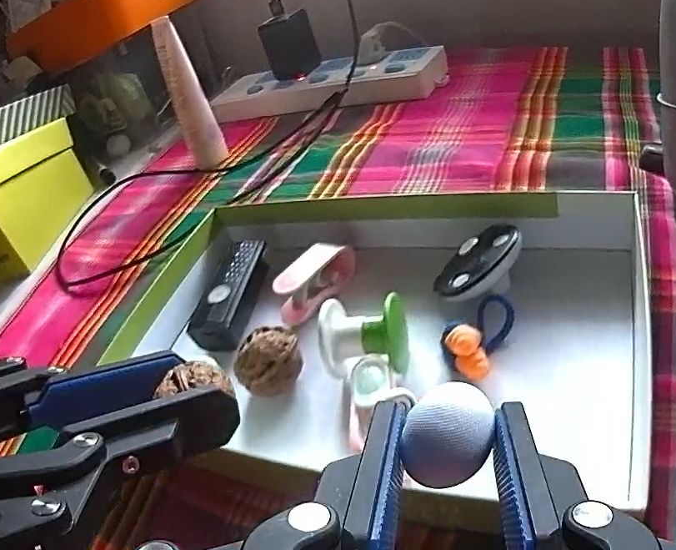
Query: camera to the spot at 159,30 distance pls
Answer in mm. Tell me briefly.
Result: Roughly 388 millimetres from the viewpoint.
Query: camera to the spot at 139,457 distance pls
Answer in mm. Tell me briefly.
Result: Roughly 119 millimetres from the viewpoint.
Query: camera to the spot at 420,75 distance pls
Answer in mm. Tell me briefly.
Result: Roughly 415 millimetres from the viewpoint.
